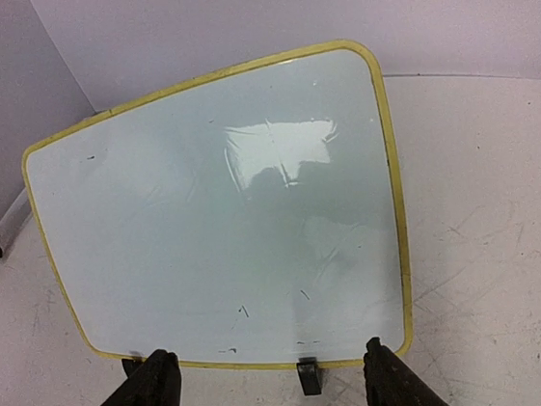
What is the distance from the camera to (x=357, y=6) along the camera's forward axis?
46.1cm

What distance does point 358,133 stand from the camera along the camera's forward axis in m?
0.176

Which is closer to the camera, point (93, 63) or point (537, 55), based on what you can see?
point (537, 55)

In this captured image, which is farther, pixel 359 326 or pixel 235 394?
pixel 235 394

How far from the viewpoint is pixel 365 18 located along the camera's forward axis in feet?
1.550

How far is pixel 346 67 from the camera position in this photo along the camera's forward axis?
0.550 ft

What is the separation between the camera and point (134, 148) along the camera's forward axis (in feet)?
0.686

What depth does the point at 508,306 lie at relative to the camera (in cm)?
22.3

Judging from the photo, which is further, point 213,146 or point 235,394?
point 235,394

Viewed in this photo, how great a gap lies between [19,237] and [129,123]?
512 millimetres

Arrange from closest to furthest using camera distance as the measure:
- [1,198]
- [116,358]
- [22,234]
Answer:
[116,358], [22,234], [1,198]

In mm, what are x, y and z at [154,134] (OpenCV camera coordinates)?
(-75, -44, 203)

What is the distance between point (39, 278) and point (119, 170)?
34.9 cm

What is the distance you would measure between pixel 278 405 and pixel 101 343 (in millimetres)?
177

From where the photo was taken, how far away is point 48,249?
10.00 inches

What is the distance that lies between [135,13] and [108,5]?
75mm

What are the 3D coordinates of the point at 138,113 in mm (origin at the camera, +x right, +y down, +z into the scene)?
(-87, -59, 201)

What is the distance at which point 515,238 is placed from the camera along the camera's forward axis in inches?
10.22

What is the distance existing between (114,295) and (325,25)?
0.509 metres

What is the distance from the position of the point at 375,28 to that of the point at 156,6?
421 millimetres

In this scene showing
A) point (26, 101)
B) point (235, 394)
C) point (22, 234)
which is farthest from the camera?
point (26, 101)

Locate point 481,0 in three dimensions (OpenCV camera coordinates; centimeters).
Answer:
(32.7, -31.0, 37.4)

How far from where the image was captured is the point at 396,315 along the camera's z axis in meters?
0.199
